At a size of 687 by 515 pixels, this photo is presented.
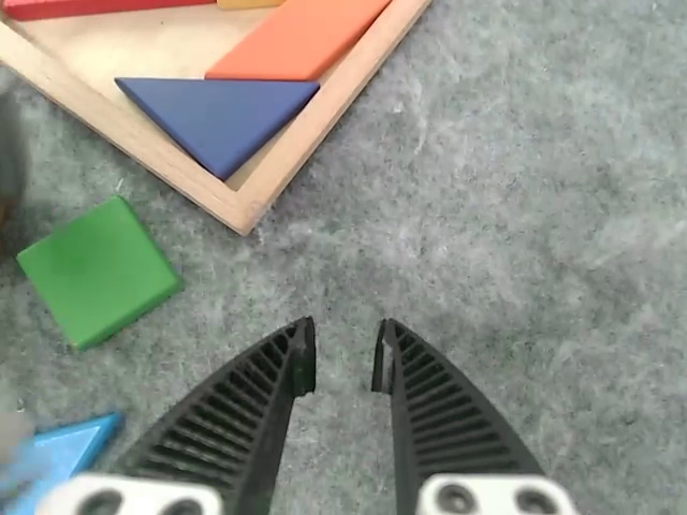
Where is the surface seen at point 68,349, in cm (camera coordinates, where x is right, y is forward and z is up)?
(-8.6, 15.6, -3.1)

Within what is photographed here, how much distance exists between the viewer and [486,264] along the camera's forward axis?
0.562ft

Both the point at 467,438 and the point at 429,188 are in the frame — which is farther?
the point at 429,188

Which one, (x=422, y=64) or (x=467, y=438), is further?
(x=422, y=64)

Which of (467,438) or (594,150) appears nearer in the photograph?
(467,438)

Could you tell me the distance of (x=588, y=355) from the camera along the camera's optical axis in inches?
6.66

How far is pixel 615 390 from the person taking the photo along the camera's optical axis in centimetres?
16.8

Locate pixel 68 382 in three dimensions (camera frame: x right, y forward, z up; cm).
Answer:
(-8.6, 15.5, -4.1)

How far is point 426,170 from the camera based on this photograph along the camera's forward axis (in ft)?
0.57

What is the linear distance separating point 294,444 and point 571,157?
141 mm

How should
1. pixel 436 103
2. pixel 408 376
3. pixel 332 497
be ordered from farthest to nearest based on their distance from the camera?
pixel 436 103
pixel 332 497
pixel 408 376

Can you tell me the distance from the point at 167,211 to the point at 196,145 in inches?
0.97

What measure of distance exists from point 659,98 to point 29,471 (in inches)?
9.85

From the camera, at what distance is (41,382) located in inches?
6.06

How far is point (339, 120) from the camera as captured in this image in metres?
0.18

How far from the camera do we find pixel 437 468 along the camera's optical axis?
0.08 metres

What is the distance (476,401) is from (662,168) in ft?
0.47

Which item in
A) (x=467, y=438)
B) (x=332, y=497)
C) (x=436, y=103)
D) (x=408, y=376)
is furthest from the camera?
(x=436, y=103)

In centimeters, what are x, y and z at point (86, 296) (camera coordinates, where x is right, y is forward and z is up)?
(-7.9, 15.2, -1.4)

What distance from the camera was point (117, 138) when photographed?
0.16m

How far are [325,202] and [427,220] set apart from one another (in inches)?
1.44

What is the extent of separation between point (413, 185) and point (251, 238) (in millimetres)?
60

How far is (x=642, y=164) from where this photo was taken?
0.598ft
